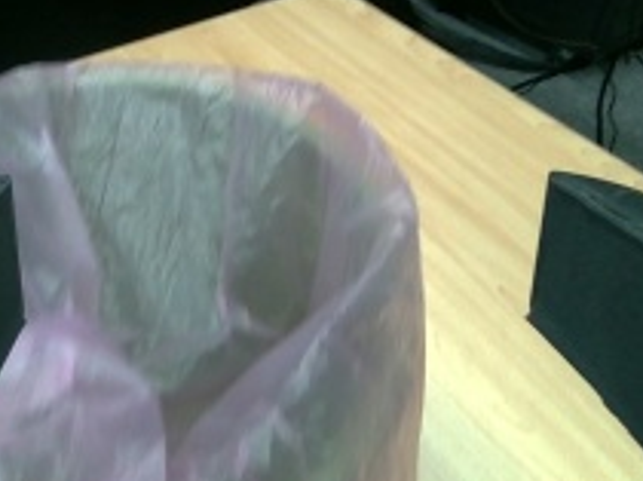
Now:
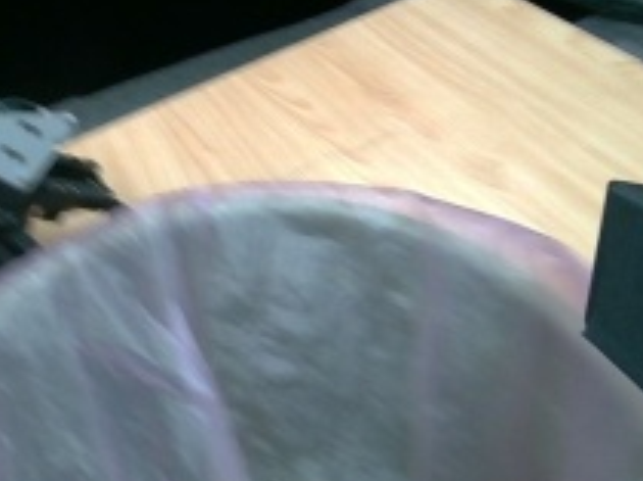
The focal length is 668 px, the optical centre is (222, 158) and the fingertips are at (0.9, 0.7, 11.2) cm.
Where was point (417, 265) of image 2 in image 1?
[234, 119]
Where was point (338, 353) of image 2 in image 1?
[168, 186]
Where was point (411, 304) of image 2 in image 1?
[227, 150]
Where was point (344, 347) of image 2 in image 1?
[173, 182]
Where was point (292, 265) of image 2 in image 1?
[140, 123]
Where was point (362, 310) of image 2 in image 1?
[190, 156]
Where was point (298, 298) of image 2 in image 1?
[142, 148]
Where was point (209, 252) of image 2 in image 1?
[74, 110]
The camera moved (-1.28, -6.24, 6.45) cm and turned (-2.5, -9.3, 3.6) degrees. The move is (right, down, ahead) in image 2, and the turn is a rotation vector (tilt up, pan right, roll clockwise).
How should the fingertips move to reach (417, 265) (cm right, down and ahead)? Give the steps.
Match in image 1: (234, 119)
Lens distortion: small
With the camera's turn undone = (234, 119) rotated by (2.5, 9.3, -3.6) degrees = (340, 85)
Shift in y = 85 - 265 = -180 px
Pixels from centre = 85 - 158 = -73 px
Depth = (focal length × move down - pixels from centre × move ahead) / shift = (668 × (-6.24) - (-73) × 6.45) / (-180) = (-4168.32 - (-470.85)) / (-180) = -3697.47 / (-180) = 20.5 cm
Right of the camera = (x - centre x) × depth / focal length = (417 - 222) × 20.5 / 668 = 6.0 cm
Down from the camera = (y - centre y) × depth / focal length = (265 - 158) × 20.5 / 668 = 3.3 cm
From the fingertips = (right, down, depth) - fingertips = (6.0, 3.3, 20.5) - (0.9, 0.7, 11.2) = (5.1, 2.6, 9.3) cm
Between the fingers? no
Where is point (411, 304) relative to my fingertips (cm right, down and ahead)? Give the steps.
Match in image 1: (227, 150)
Lens distortion: small
With the camera's turn undone = (227, 150) rotated by (2.5, 9.3, -3.6) degrees = (335, 117)
Shift in y = 117 - 304 = -187 px
Pixels from centre = 117 - 158 = -41 px
Depth = (focal length × move down - pixels from centre × move ahead) / shift = (668 × (-6.24) - (-41) × 6.45) / (-187) = (-4168.32 - (-264.45)) / (-187) = -3903.87 / (-187) = 20.9 cm
Right of the camera = (x - centre x) × depth / focal length = (411 - 222) × 20.9 / 668 = 5.9 cm
Down from the camera = (y - centre y) × depth / focal length = (304 - 158) × 20.9 / 668 = 4.6 cm
From the fingertips = (right, down, depth) - fingertips = (5.9, 4.6, 20.9) - (0.9, 0.7, 11.2) = (5.0, 3.9, 9.7) cm
Between the fingers? no
